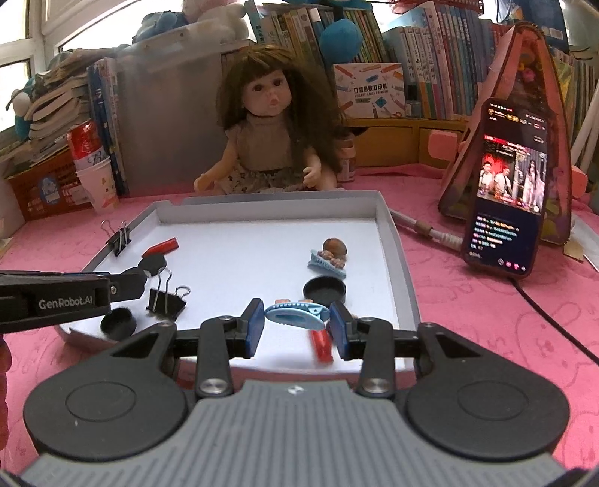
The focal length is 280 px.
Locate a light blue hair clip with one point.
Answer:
(294,315)

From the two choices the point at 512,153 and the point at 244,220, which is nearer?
the point at 512,153

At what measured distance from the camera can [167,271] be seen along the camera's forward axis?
10.70 inches

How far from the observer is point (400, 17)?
39.4 centimetres

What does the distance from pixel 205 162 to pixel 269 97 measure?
0.188 metres

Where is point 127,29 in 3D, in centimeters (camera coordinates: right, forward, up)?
(-46.3, 49.5, 57.5)

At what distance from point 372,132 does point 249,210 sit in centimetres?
24.8

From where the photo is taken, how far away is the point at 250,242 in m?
0.304

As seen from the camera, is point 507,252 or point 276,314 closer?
point 276,314

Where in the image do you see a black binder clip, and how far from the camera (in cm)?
[167,298], 21.5 cm

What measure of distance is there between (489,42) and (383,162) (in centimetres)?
35.3

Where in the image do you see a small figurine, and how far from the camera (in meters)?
[331, 253], 0.259 meters

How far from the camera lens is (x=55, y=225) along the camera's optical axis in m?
0.441

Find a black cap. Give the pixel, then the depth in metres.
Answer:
[324, 292], 0.217 metres

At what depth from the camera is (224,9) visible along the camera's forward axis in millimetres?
393

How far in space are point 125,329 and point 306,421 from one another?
21.2cm

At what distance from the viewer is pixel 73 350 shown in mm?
179

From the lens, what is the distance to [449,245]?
255 millimetres

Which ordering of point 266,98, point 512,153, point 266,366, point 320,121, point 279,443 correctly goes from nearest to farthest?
1. point 279,443
2. point 266,366
3. point 512,153
4. point 266,98
5. point 320,121

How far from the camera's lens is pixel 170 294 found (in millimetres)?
217

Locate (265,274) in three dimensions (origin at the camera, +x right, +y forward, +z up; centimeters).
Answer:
(-2.8, 25.7, -3.4)

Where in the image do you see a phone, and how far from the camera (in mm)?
(509, 187), 202 mm
